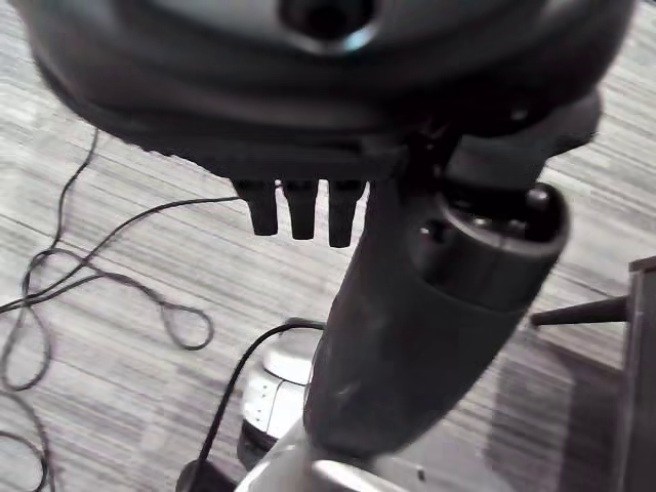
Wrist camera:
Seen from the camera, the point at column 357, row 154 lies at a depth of 6.0 centimeters.
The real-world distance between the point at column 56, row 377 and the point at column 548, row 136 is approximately 75.3 centimeters.
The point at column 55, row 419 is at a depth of 52.8 centimeters.
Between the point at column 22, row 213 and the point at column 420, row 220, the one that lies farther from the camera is the point at column 22, row 213.
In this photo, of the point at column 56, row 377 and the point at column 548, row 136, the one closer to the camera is the point at column 548, row 136.
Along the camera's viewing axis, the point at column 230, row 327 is 60.2 centimeters out.
